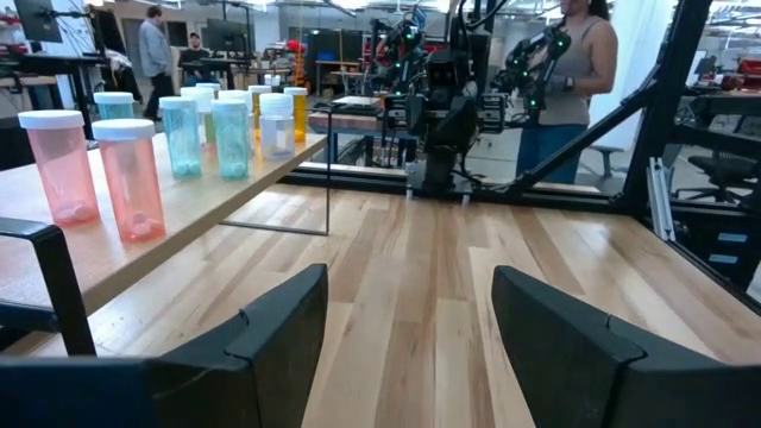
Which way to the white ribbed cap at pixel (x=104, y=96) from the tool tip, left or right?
left
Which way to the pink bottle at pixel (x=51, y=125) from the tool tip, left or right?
left
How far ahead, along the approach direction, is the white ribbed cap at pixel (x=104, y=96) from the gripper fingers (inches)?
8.7
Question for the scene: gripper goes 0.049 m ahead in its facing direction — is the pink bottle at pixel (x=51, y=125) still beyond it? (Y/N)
Y.
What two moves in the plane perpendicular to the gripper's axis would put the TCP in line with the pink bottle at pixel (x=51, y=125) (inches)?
left: 7.3 and up: 1.3
